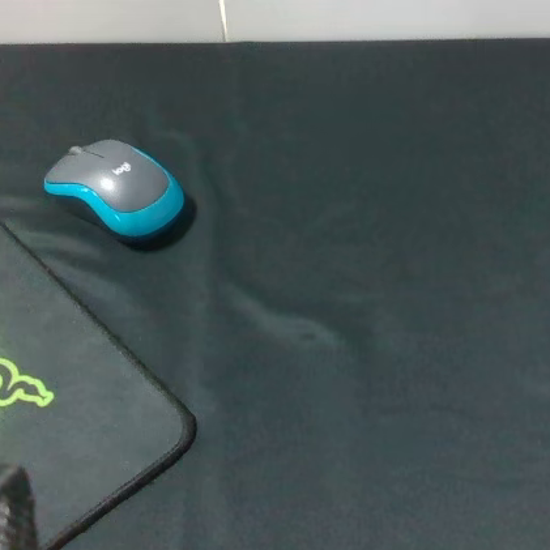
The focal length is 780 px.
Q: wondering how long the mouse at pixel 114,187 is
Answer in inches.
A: ~3.2 inches
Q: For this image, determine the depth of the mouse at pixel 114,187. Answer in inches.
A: ~18.3 inches
